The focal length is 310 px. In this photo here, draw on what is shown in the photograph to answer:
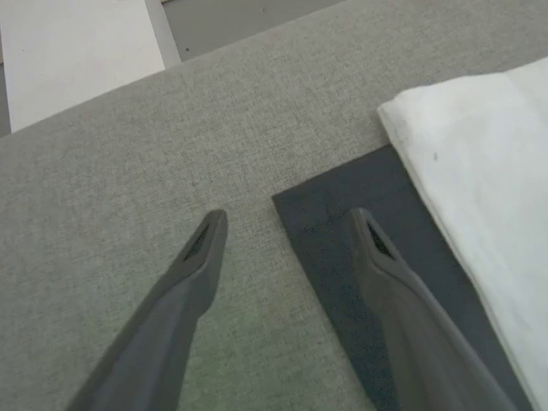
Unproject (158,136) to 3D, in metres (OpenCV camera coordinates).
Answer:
(-0.051, -0.031, 0.138)

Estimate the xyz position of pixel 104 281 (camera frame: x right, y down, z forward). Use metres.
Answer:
(-0.067, 0.030, 0.124)

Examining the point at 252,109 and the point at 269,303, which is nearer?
the point at 269,303

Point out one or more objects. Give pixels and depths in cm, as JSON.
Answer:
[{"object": "white block", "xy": [76, 42], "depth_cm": 41.2}]

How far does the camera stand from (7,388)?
11.8 cm

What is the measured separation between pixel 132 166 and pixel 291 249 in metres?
0.08

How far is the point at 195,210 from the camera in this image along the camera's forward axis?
12.7cm

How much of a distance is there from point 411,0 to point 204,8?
55.5cm

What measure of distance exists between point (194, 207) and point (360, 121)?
0.254 ft

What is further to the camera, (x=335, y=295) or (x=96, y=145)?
(x=96, y=145)

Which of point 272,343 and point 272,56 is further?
point 272,56

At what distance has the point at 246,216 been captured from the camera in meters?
0.12

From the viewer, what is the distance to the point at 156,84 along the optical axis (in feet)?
0.48

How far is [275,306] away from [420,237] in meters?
0.06

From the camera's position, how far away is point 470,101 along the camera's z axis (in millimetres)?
123

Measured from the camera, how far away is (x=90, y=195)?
13.3 cm

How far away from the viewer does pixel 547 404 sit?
0.10 metres

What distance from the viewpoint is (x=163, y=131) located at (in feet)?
0.45
